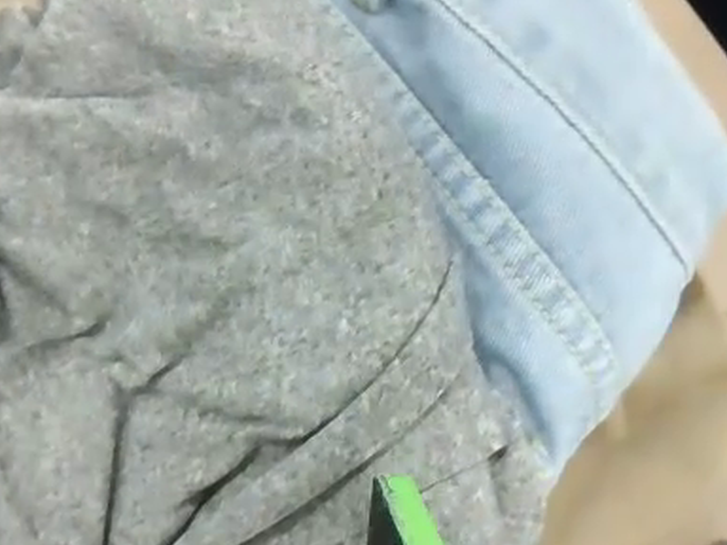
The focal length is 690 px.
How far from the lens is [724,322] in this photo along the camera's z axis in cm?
24.0

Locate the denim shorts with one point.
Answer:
(544, 152)

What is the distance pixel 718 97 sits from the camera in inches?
9.98

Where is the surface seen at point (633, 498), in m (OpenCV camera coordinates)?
(0.098, 0.079, 0.226)

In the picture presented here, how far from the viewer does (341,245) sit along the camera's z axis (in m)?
0.169

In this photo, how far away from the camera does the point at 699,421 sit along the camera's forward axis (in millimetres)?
233

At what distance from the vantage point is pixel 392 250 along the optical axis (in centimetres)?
16.9

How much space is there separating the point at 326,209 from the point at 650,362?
0.462 feet

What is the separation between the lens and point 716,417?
234 mm

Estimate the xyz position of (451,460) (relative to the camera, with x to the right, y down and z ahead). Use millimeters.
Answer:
(22, 46, 165)

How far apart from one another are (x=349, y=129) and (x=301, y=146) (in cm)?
1.3

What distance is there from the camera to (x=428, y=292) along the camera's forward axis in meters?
0.168

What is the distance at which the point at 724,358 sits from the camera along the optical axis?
0.238m
